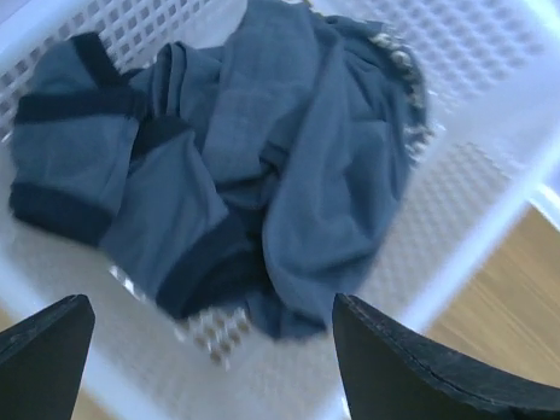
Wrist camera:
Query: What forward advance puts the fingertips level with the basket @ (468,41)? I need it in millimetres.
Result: 230 millimetres
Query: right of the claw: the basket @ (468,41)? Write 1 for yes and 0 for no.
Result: 1
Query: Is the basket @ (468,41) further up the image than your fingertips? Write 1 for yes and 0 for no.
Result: 1
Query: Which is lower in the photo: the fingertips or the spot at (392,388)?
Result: the spot at (392,388)
